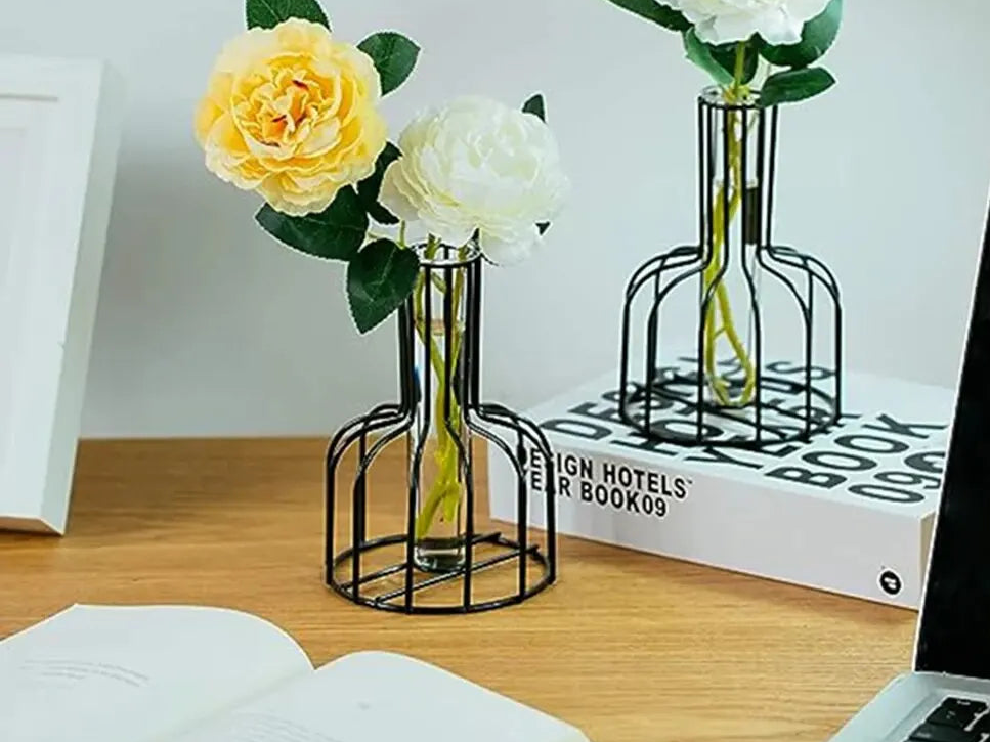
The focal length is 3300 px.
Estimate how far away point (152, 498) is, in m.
1.78
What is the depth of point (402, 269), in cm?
162.3
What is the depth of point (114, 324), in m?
1.90
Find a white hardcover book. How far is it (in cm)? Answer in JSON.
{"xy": [760, 495], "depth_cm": 165.9}
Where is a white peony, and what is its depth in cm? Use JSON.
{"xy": [478, 177], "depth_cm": 158.6}
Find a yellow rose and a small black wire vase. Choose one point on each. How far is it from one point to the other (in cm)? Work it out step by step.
Yellow rose: at (291, 116), depth ≈ 157.1 cm
Small black wire vase: at (435, 470), depth ≈ 168.0 cm
Gap in the image plane ≈ 18.9 cm
Depth gap = 168.0 - 157.1 = 10.9 cm
Distance = √(gap in the image plane² + depth gap²) = √(18.9² + 10.9²) = 21.8 cm
